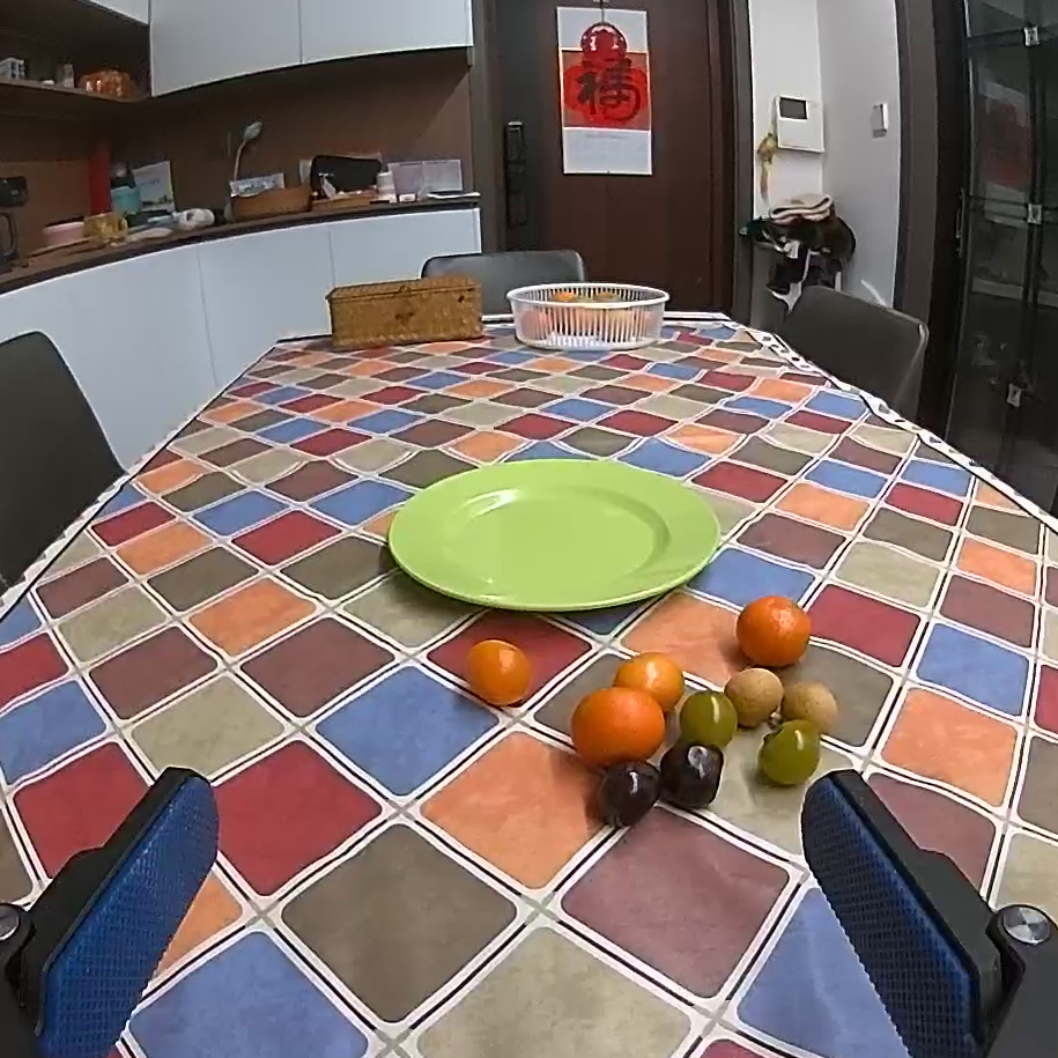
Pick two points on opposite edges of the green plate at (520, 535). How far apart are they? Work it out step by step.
Physical size ~ 21.8 cm
Edges: (389, 535), (718, 535)
Apparent size = 718 - 389 = 329 px
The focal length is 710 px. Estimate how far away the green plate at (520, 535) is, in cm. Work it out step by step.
Distance from the camera = focal length * physical size / apparent size = 710 * 21.8 / 329 = 47.0 cm
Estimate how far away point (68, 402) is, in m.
1.092
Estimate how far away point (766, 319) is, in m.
2.335
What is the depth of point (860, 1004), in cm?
19.0
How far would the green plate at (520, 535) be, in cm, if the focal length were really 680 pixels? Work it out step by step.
Distance from the camera = focal length * physical size / apparent size = 680 * 21.8 / 329 = 45.1 cm
